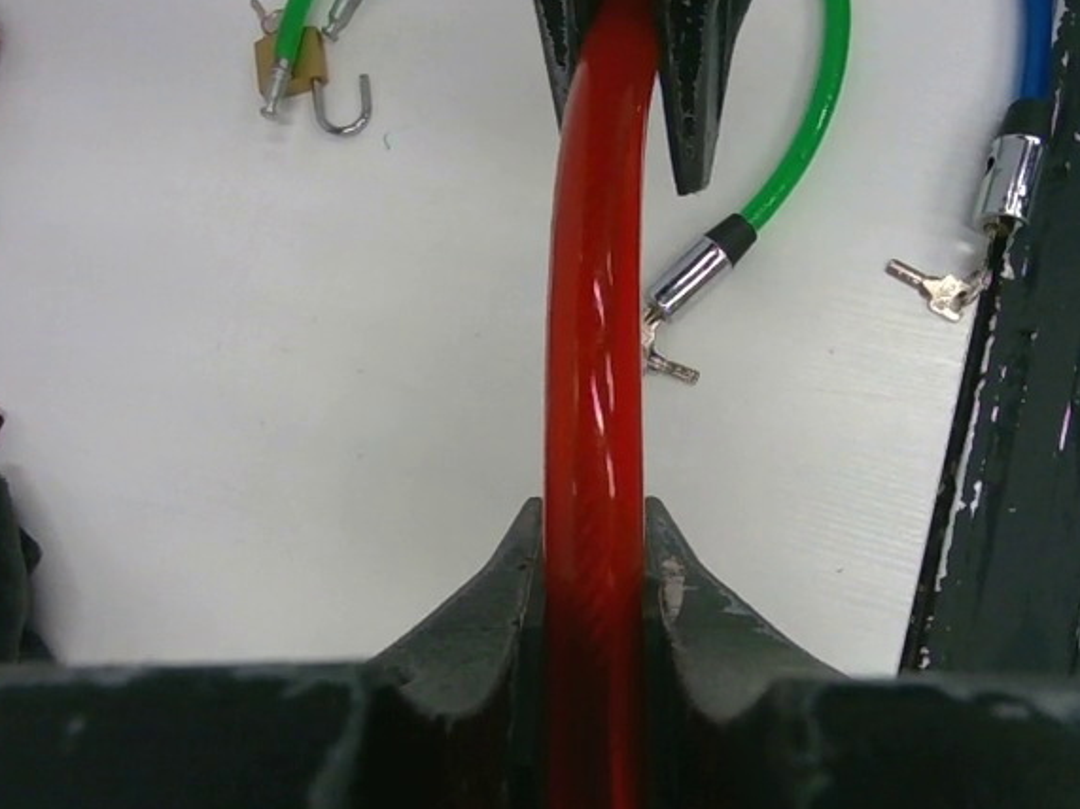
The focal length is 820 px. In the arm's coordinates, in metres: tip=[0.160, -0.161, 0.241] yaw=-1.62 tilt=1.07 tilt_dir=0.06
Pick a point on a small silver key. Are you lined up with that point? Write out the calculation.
Small silver key: at (948, 292)
Where the gripper would land if lowered vertically: (703, 539)
Offset right in the picture ≈ 0.115 m
Offset up in the picture ≈ 0.111 m
Picture right, in the arm's axes = (cos(yaw), sin(yaw)) = (cos(-1.62), sin(-1.62)) = (-0.049, -0.999)
Picture up, in the arm's axes = (-sin(yaw), cos(yaw)) = (0.999, -0.049)
Move = offset right × picture right + offset up × picture up = 0.115 × (-0.049, -0.999) + 0.111 × (0.999, -0.049) = (0.105, -0.120) m
New position = tip + move = (0.160, -0.161) + (0.105, -0.120) = (0.265, -0.281) m
Length of the move = √(0.105² + (-0.120)²) = 0.159 m
Lined up (within 0.02 m)? 0.159 ≥ 0.02, so no
